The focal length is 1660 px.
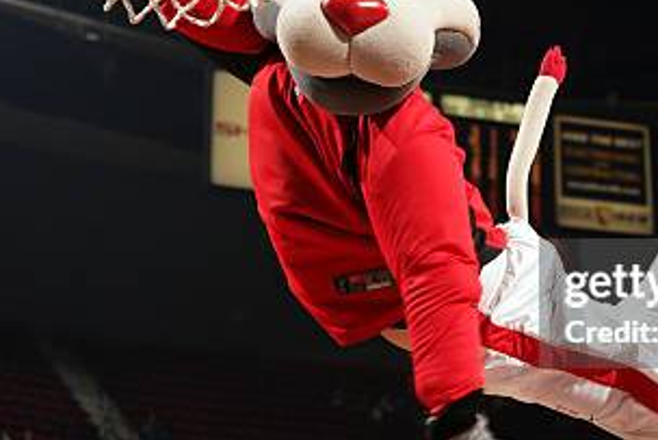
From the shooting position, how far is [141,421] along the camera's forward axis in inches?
536

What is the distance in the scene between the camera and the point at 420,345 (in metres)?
3.62

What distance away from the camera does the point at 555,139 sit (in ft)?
38.3

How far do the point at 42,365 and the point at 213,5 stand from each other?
33.7ft

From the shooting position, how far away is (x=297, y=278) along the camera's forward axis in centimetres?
403

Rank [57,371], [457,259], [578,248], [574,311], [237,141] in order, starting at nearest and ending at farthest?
1. [457,259]
2. [574,311]
3. [578,248]
4. [237,141]
5. [57,371]

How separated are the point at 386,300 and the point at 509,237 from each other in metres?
0.53

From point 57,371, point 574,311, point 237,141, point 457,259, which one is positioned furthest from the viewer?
point 57,371

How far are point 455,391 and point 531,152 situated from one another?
3.56 feet

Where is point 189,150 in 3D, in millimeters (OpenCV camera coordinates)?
(-1174, -585, 14042)

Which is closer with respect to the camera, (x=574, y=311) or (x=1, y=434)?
(x=574, y=311)

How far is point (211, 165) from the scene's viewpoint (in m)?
11.6

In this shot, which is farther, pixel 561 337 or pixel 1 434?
pixel 1 434

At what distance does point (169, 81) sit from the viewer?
1379 cm

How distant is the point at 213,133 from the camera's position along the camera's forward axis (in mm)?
11704

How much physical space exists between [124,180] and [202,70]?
1.48 metres

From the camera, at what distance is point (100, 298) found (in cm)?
1440

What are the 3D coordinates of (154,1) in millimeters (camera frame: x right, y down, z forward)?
(-409, -514, 3910)

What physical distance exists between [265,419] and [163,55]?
3.21 metres

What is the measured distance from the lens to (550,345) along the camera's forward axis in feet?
14.0

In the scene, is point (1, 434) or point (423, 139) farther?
point (1, 434)

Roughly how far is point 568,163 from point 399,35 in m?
8.21

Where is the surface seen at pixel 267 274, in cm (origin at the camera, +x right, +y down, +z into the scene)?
(-53, 46, 1437)
